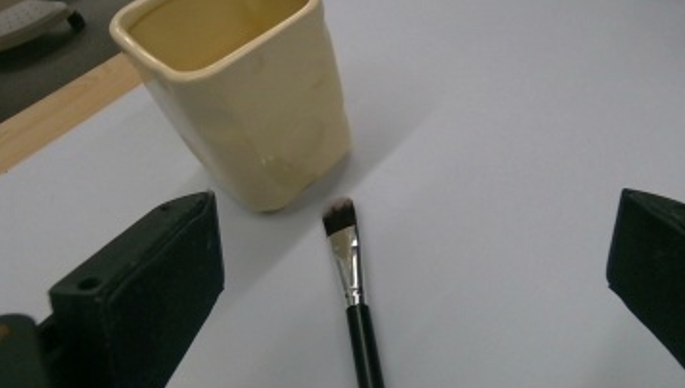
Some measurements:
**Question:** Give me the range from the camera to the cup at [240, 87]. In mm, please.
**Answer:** 179 millimetres

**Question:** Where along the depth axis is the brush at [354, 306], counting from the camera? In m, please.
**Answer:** 0.210 metres

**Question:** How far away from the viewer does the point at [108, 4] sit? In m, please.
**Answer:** 1.723 metres

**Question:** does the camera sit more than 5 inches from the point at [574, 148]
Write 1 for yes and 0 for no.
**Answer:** 1

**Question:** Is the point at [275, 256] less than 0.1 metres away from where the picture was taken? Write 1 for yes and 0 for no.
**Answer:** 0

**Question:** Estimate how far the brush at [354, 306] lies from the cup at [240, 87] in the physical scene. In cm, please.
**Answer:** 11.7 centimetres

